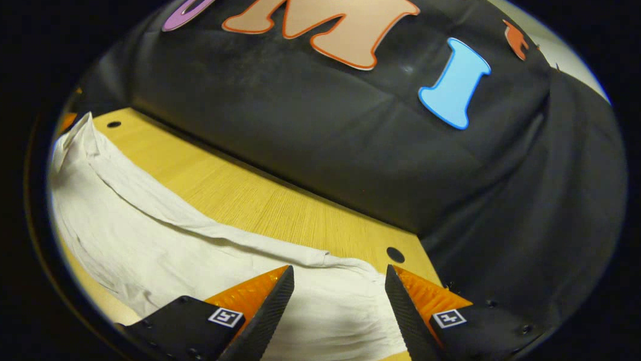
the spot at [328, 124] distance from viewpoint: 35 centimeters
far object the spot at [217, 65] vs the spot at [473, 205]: the spot at [473, 205]
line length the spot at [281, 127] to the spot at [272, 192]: 15 centimeters
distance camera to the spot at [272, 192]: 38 centimeters
